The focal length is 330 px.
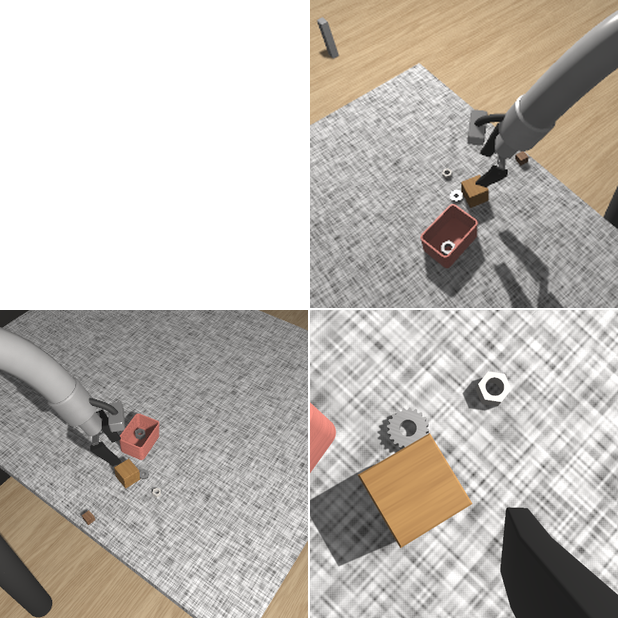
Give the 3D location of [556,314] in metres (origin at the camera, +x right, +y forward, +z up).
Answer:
(0.065, 0.244, 0.106)

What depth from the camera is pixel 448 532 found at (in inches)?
8.56

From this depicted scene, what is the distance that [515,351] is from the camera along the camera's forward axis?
23.7cm

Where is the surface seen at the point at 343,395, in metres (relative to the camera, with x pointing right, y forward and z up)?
(-0.080, 0.217, 0.045)

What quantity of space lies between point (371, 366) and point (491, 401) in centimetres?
8.4

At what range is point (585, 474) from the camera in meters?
0.235

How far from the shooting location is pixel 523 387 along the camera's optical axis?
23.5cm

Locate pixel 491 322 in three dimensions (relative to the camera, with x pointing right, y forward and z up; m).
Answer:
(0.019, 0.237, 0.099)

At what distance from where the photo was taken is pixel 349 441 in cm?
21.4

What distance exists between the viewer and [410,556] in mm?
212

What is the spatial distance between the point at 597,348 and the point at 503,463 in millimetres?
107

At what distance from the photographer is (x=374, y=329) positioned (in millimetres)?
224

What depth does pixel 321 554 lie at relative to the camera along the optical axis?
0.205m

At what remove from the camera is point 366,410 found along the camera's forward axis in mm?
218

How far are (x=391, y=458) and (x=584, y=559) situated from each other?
0.145 m
